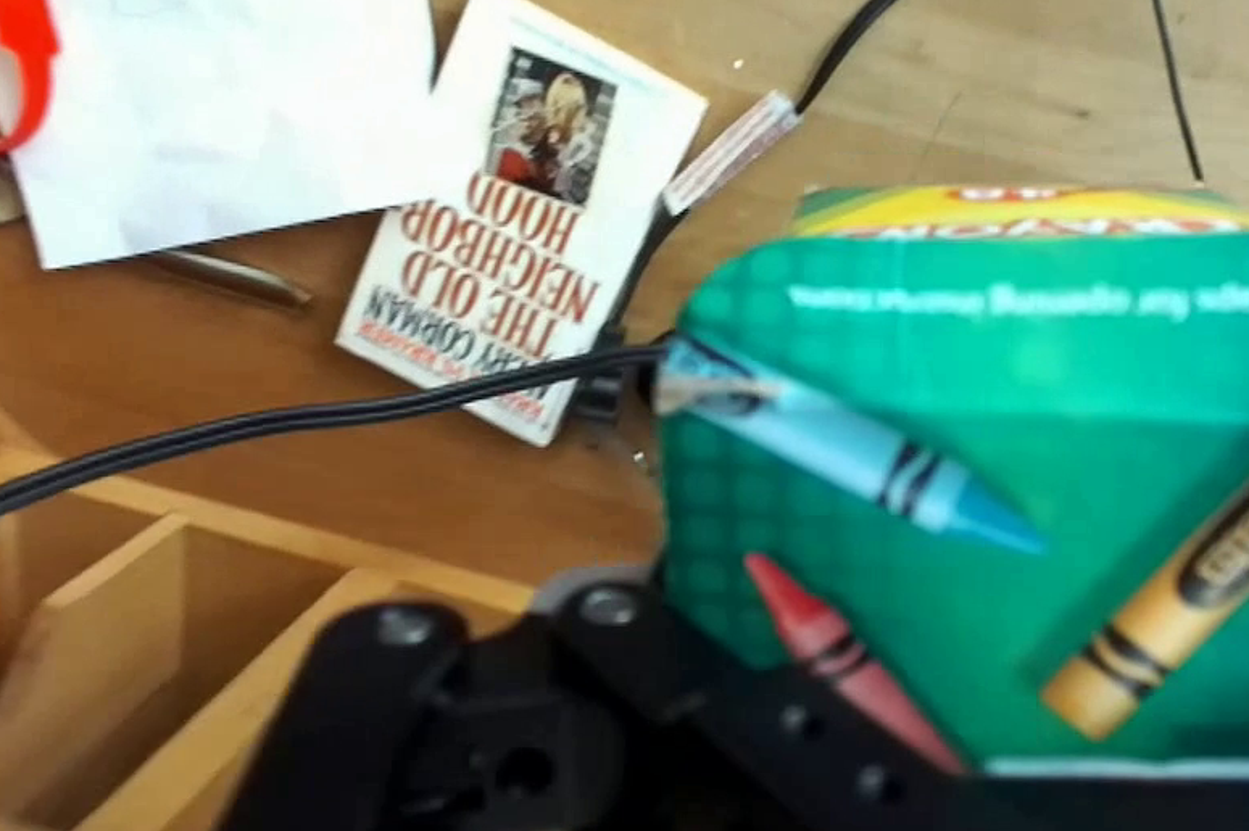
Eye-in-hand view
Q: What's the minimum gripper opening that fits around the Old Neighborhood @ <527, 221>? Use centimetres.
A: 9.1
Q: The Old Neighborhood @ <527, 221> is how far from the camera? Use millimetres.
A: 514
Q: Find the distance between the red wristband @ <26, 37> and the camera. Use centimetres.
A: 51.3
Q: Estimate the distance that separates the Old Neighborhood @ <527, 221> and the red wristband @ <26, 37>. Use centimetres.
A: 23.1
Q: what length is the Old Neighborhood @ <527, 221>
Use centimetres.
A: 16.9
